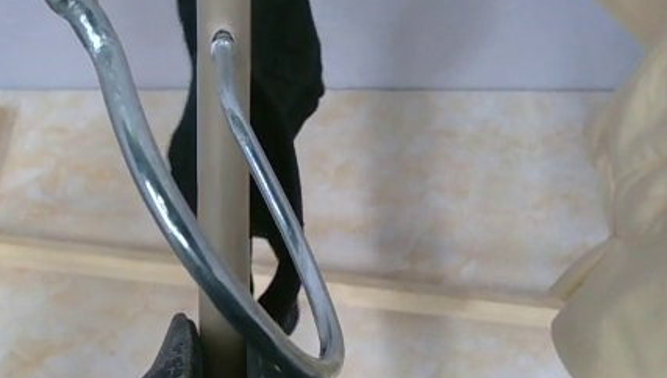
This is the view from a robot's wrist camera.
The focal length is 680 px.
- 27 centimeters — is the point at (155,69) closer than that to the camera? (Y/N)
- N
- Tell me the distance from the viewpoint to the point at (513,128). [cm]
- Somewhere near 62.6 centimeters.
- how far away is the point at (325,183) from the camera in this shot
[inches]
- Around 23.4 inches.
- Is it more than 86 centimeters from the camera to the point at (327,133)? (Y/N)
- N
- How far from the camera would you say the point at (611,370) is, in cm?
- Around 28.2 centimeters.
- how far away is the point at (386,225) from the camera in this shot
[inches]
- Roughly 23.0 inches.
